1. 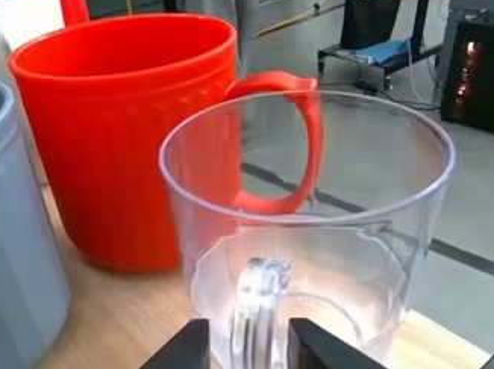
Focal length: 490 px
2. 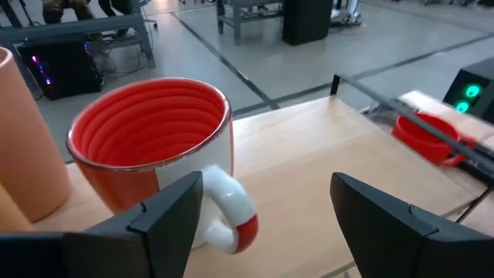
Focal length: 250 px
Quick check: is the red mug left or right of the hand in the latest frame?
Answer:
Left.
